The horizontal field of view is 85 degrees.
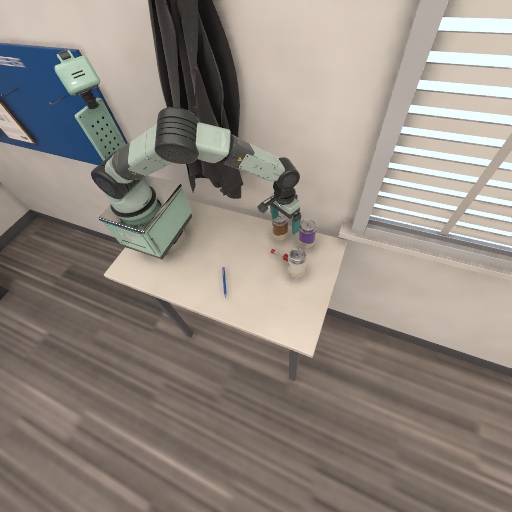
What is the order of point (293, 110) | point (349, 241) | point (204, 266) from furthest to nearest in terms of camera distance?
point (349, 241) → point (204, 266) → point (293, 110)

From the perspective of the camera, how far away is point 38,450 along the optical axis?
1.621m

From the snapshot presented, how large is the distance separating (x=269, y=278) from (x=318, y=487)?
1163mm

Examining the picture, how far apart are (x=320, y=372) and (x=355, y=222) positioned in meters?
1.067

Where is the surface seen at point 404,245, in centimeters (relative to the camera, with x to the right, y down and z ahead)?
(55.9, -4.0, 105.4)

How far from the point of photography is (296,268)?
1.007 meters

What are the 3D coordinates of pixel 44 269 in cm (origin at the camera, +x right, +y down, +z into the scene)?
(-178.5, 11.4, 236.1)

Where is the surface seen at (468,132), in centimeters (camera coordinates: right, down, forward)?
(53.2, -30.9, 70.0)

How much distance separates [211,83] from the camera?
2.602ft

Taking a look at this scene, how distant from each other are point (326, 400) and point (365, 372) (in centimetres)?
29.3

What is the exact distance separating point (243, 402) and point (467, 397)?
1268 millimetres

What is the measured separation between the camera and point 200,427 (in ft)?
5.283

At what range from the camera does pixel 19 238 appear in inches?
102.05

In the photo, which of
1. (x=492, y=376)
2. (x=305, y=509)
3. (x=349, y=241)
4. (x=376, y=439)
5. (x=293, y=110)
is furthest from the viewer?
(x=492, y=376)

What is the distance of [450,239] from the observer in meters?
0.972

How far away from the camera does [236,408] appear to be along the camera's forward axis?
64.87 inches

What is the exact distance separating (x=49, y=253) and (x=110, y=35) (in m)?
2.172

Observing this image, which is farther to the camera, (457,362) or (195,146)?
(457,362)

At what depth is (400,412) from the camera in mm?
1562

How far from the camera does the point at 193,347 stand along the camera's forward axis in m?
1.874

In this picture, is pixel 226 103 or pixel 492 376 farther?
pixel 492 376

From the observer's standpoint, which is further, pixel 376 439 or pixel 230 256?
pixel 376 439

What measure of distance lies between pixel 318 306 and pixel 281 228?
33.1 cm
